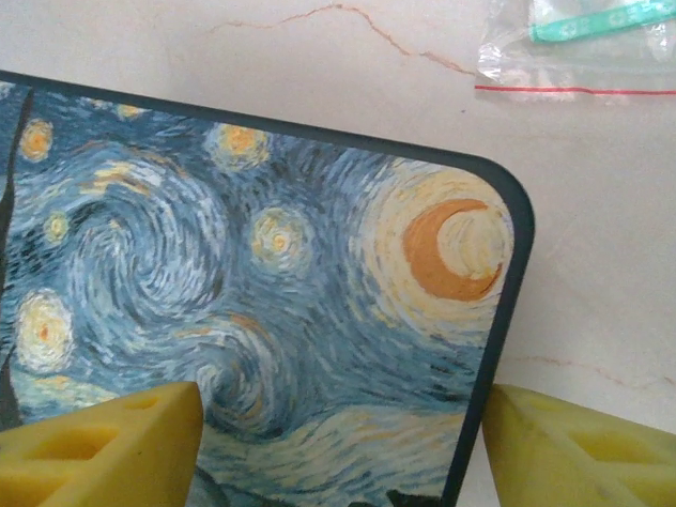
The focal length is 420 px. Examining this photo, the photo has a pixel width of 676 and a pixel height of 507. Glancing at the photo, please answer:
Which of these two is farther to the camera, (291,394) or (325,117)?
(325,117)

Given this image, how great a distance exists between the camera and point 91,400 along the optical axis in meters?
0.108

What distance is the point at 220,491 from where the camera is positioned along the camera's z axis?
9.4cm

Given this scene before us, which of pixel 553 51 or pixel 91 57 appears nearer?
pixel 553 51

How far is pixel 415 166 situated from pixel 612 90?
0.100m

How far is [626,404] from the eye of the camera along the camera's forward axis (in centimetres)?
13.3

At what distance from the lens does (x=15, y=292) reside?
12.0cm

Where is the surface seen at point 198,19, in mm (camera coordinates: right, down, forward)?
(-66, -111, 198)

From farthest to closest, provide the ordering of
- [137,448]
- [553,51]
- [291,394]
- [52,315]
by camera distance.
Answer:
[553,51], [52,315], [291,394], [137,448]

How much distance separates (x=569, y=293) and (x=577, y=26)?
9.0cm

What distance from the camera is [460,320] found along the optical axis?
7.9 centimetres

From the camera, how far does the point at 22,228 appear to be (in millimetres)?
120

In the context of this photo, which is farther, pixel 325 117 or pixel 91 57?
pixel 91 57

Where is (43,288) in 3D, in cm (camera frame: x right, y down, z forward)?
(-8.2, 1.0, 11.6)

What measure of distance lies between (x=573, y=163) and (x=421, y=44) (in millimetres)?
72

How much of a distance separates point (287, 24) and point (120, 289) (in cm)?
13.7

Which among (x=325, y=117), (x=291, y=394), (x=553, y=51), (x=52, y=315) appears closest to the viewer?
(x=291, y=394)

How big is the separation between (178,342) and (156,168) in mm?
44

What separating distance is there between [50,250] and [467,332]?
11.2cm

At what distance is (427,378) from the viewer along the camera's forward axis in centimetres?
8.1

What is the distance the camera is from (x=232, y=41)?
0.626 ft

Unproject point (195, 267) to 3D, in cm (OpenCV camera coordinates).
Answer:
(-3.4, 0.3, 10.0)

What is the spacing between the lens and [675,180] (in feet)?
0.432
